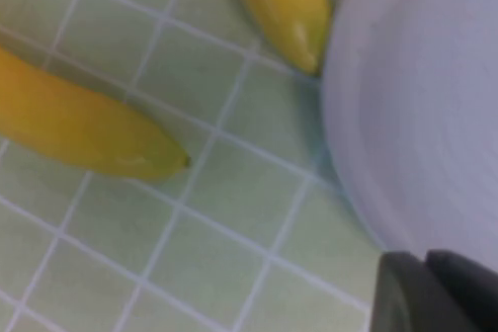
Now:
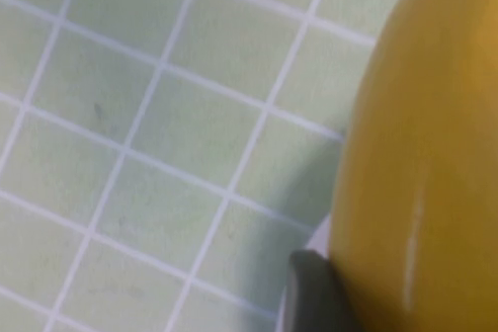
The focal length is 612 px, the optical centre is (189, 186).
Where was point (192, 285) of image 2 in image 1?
[256, 55]
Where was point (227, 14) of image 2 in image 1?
out of view
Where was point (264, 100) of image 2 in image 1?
out of view
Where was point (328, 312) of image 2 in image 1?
on the gripper
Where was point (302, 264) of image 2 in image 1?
on the gripper
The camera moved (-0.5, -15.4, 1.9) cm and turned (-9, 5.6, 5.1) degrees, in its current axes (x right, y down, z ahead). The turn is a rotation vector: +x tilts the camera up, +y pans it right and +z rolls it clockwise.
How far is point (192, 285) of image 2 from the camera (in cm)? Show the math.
In image 1: (256, 55)
Lens distortion: small
Corrected for the turn = (256, 55) rotated by (9, -5.6, -5.1) degrees = (181, -52)
Parallax in y = -52 - 285 = -337 px
Pixels from centre = -52 - 186 = -238 px
Depth = (focal length × move down - pixels from centre × move ahead) / parallax = (612 × (-15.4) - (-238) × 1.9) / (-337) = (-9424.8 - (-452.2)) / (-337) = -8972.6 / (-337) = 26.6 cm
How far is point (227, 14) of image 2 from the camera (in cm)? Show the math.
In image 1: out of view, so can't triangulate
Estimated depth ≈ 25.4 cm
